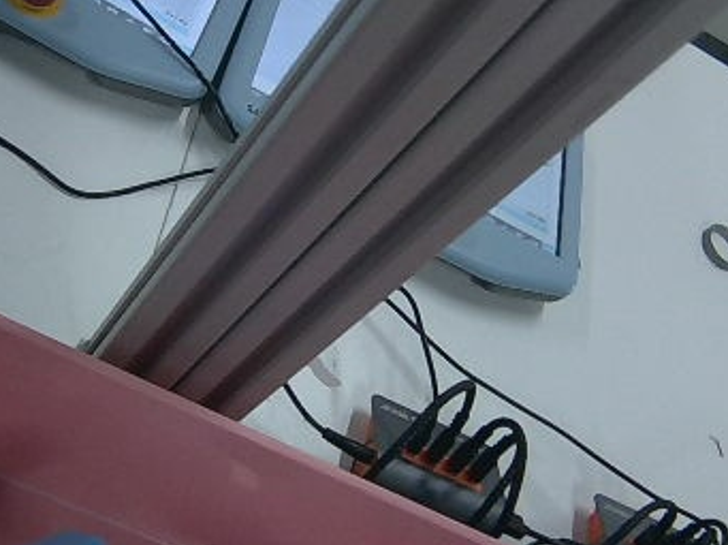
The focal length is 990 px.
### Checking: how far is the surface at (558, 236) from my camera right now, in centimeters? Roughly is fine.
77 cm

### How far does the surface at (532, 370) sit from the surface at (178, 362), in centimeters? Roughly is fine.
43 cm

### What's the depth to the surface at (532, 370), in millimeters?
735 mm

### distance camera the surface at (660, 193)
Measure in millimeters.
935 mm

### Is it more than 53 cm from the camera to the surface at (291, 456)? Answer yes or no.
no

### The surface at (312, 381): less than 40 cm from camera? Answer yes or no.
no

